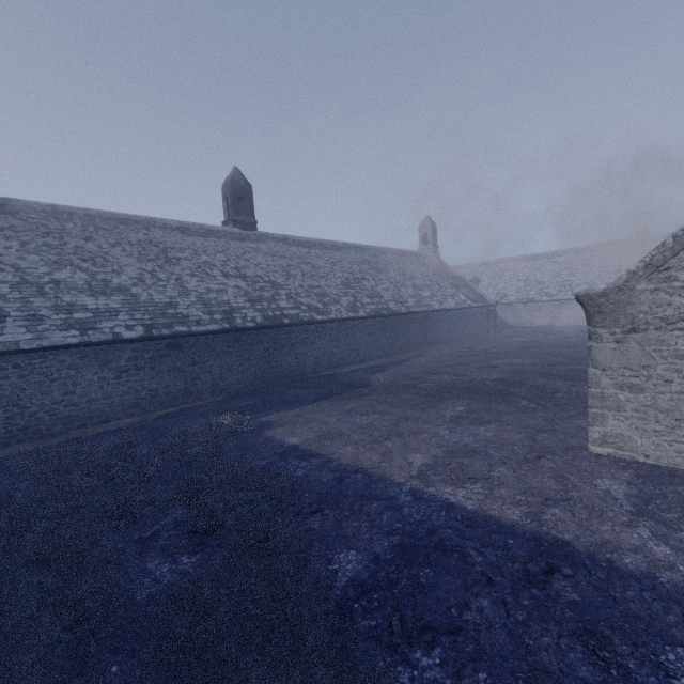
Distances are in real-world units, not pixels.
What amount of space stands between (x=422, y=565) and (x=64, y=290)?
47.6ft

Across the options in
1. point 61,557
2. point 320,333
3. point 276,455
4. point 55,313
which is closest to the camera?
point 61,557

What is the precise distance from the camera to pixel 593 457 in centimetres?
685

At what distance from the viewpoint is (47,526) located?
5.40 meters

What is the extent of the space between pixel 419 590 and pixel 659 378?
230 inches

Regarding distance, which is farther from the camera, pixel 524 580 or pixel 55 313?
pixel 55 313

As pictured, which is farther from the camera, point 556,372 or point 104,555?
point 556,372

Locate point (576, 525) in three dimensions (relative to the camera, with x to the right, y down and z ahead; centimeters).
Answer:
(335, 262, 489)

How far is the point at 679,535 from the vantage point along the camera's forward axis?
178 inches

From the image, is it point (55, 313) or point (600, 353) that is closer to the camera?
point (600, 353)

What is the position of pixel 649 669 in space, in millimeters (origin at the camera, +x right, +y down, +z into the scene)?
(2664, 2840, 2965)

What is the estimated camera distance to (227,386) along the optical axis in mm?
14930

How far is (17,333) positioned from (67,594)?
10239 mm

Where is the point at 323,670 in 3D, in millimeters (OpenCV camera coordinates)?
(-152, 2665, 2773)

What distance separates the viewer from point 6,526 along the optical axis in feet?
17.5

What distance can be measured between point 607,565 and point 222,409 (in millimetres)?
11345

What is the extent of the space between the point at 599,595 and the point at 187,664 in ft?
13.9

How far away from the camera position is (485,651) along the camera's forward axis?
3219mm

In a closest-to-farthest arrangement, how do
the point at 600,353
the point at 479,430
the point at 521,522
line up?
the point at 521,522, the point at 600,353, the point at 479,430

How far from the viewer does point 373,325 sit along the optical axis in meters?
21.9

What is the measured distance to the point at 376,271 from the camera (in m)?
27.4

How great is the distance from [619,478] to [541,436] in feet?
6.78

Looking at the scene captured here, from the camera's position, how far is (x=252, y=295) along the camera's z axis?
17.4m
